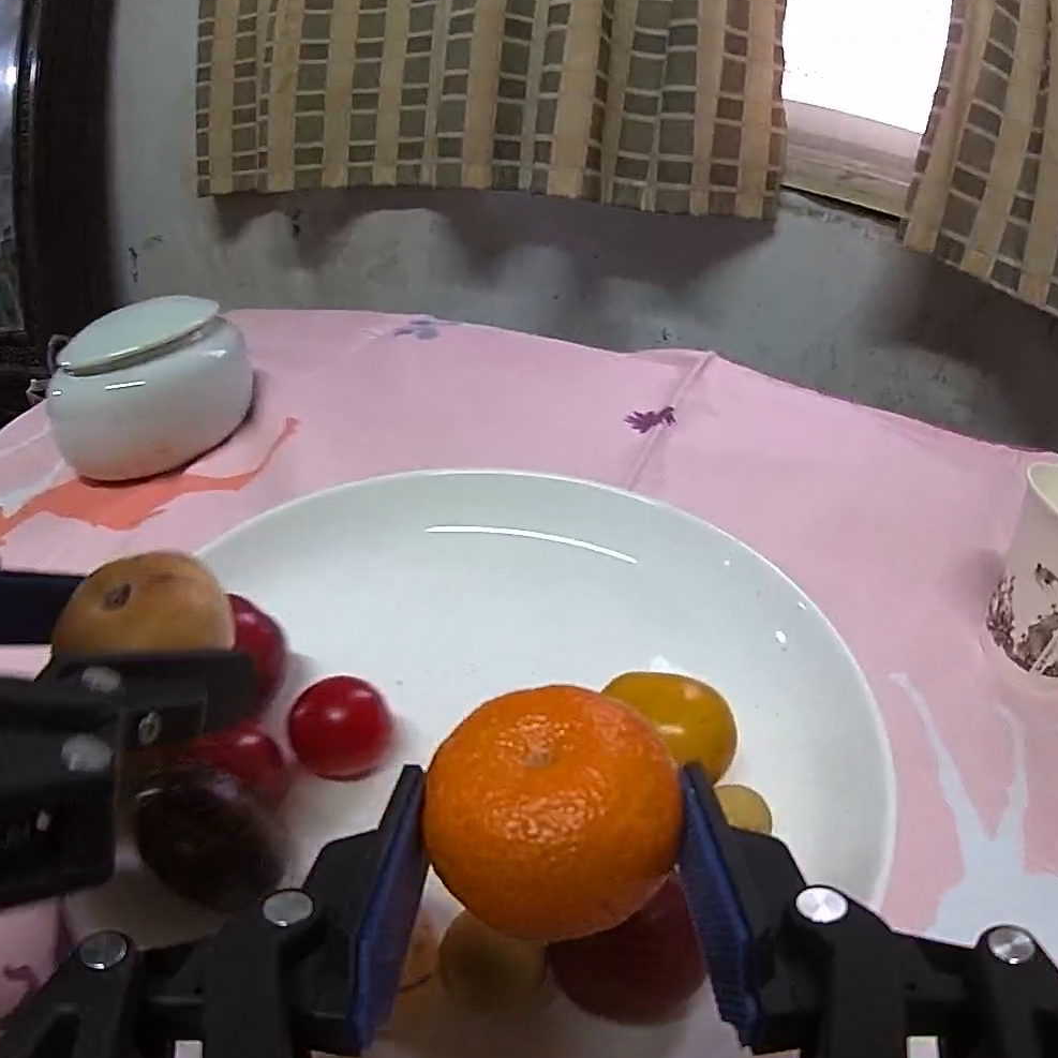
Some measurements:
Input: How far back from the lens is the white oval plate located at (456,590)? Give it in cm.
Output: 26.0cm
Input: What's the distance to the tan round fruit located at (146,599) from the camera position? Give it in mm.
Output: 122mm
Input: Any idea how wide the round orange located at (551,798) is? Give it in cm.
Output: 4.3cm
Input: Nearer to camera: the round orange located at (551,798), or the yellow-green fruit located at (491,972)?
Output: the round orange
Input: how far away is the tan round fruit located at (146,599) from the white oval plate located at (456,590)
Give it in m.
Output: 0.146m
